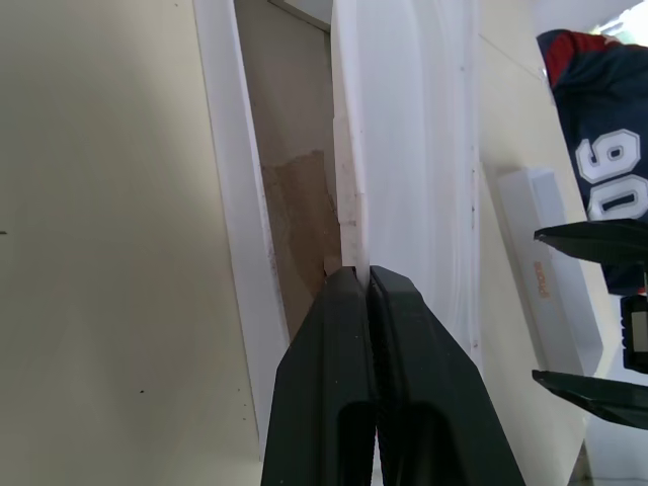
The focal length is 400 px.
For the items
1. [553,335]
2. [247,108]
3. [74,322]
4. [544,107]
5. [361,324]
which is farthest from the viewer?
[544,107]

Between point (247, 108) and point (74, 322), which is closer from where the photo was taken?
point (74, 322)

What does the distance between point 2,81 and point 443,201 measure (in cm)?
15.5

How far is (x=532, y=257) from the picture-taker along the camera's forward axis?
32.4cm

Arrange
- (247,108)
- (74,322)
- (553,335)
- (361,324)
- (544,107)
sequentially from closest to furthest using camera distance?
1. (361,324)
2. (74,322)
3. (247,108)
4. (553,335)
5. (544,107)

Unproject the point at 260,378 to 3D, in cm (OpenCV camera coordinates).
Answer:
(-2.1, 4.5, 13.3)

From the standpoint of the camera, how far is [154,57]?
0.132 m

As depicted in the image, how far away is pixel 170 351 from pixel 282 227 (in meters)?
0.062

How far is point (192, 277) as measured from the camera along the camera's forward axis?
12.6 cm

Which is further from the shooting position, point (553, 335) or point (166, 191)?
point (553, 335)

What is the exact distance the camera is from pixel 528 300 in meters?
0.331

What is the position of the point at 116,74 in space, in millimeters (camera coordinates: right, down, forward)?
(-64, -53, 122)

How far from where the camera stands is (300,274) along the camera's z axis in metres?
0.155

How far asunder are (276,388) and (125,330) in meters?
0.065

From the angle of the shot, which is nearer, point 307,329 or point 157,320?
point 307,329

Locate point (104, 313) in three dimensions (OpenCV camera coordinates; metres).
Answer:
(-0.058, 0.018, 0.105)

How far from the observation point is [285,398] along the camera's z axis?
60 mm

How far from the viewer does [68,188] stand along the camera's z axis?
0.106 m

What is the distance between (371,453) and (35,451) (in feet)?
0.257

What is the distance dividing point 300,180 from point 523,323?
0.244 m

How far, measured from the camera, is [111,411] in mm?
101

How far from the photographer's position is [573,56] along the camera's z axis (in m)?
0.799

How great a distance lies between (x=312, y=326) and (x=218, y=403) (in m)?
0.069
